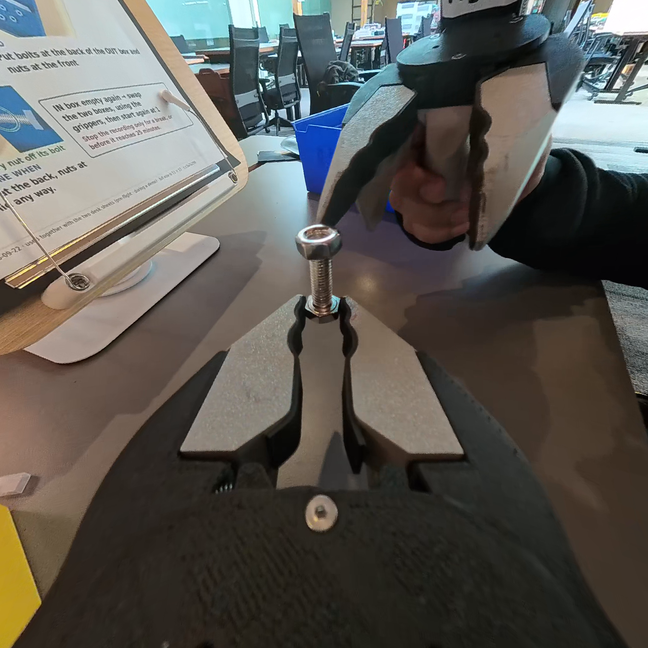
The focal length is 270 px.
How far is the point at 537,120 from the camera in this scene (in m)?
0.101

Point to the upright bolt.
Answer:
(321, 280)

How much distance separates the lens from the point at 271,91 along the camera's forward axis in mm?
3068

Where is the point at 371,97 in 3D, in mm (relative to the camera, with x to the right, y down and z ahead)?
(26, -123, 148)

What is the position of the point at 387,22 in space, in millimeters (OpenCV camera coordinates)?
(550, -2603, 2349)

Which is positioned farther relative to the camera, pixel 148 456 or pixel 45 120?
pixel 45 120

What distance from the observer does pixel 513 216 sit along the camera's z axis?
23.4 centimetres

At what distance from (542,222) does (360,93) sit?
0.184m

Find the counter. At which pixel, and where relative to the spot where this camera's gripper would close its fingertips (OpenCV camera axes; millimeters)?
(456, 333), offset (122, 23, 99)

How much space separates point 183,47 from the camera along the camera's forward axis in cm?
422.3

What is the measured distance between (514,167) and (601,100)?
6.645m

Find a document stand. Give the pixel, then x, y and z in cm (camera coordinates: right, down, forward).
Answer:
(101, 326), at (-22.2, 0.3, 27.1)

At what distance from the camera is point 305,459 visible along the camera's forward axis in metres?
0.183

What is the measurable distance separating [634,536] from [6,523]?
0.352 meters

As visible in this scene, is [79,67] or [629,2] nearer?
[79,67]

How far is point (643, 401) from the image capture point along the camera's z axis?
1.022 ft

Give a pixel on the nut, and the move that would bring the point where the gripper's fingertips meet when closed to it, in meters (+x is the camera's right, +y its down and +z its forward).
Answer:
(318, 242), offset (-0.002, -0.017, -0.048)

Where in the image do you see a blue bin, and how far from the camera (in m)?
[317,154], 0.420 m

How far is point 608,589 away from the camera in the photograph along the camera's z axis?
5.31 inches

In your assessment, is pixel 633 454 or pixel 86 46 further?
pixel 86 46

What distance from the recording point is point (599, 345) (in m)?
0.235

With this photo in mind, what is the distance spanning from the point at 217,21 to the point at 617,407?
284.66 inches
